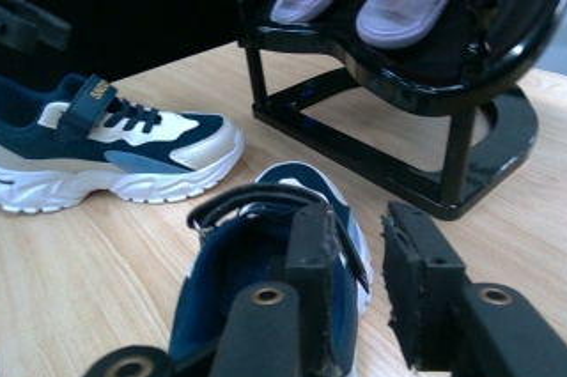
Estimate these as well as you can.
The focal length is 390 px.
<question>Need to know the nearer one: the sneaker at column 77, row 142 or the black rack at column 449, row 76.</question>
<answer>the black rack</answer>
<question>How long is the lettered strap at column 89, row 103, as best you can tell in centimetres?</question>
<answer>5.7cm</answer>
